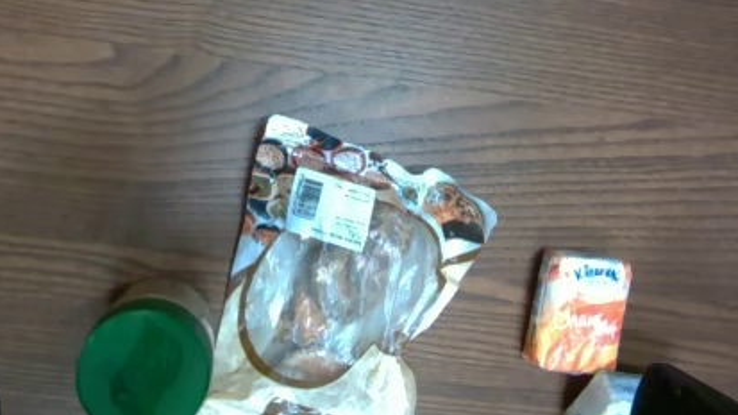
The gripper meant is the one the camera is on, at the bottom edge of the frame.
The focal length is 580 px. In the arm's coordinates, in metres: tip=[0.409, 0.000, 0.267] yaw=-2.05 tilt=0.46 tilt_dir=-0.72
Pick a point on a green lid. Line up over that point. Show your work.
Green lid: pixel (147, 351)
Spot straight below the gripper: (229, 241)
Offset right in the image ~ -0.042 m
Offset up in the image ~ -0.045 m
Image right, in the arm's axes = (cos(yaw), sin(yaw)) = (cos(-2.05), sin(-2.05)) = (-0.461, -0.887)
Image up, in the arm's axes = (-sin(yaw), cos(yaw)) = (0.887, -0.461)
Move = offset right * image right + offset up * image up = -0.042 * (-0.461, -0.887) + (-0.045) * (0.887, -0.461) = (-0.021, 0.058) m
Goal = tip + move = (0.409, 0.000) + (-0.021, 0.058) = (0.388, 0.058) m
Distance to move = sqrt((-0.021)**2 + 0.058**2) = 0.062 m
Lined up before moving (within 0.02 m)? 0.062 >= 0.02, so no
